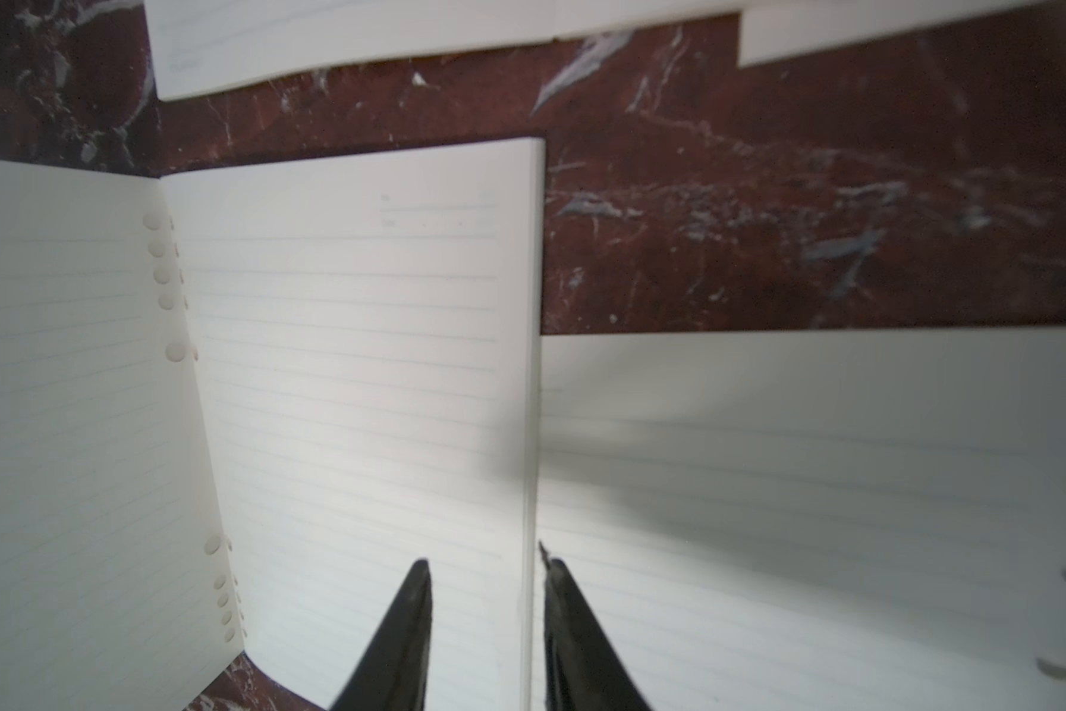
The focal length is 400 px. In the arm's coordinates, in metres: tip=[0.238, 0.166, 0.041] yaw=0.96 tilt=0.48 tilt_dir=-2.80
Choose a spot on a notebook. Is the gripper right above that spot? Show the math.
Notebook: at (231, 360)
Spot straight below the gripper: (526, 511)
Error right in the picture ≈ -0.125 m
Error up in the picture ≈ 0.033 m
Picture right, in the arm's axes = (cos(yaw), sin(yaw)) = (cos(0.96), sin(0.96)) = (0.574, 0.819)
Picture up, in the arm's axes = (-sin(yaw), cos(yaw)) = (-0.819, 0.574)
Move = error right × picture right + error up × picture up = -0.125 × (0.574, 0.819) + 0.033 × (-0.819, 0.574) = (-0.099, -0.083) m
Target = tip + move = (0.238, 0.166) + (-0.099, -0.083) = (0.139, 0.083) m
Distance to move = √((-0.099)² + (-0.083)²) = 0.129 m
Lined up (within 0.02 m)? 0.129 ≥ 0.02, so no
